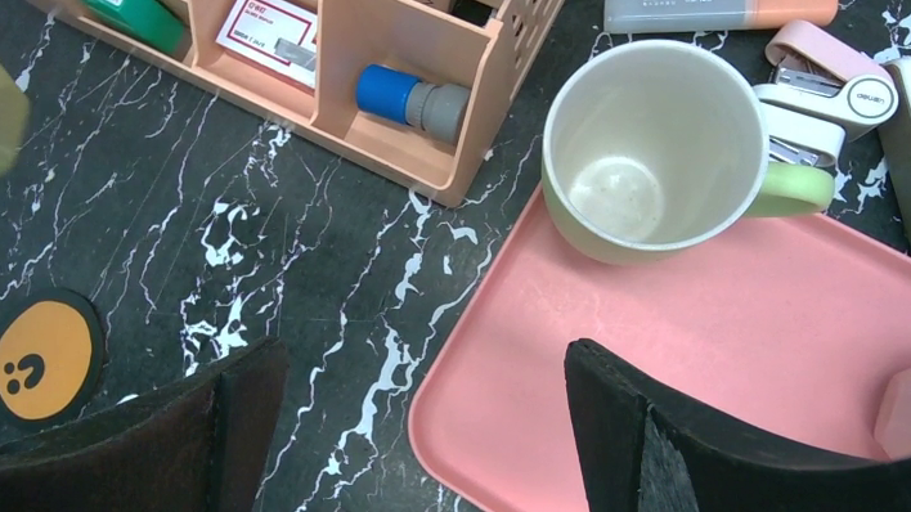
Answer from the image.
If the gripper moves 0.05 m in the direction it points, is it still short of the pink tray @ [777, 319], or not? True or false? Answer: true
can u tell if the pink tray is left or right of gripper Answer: right
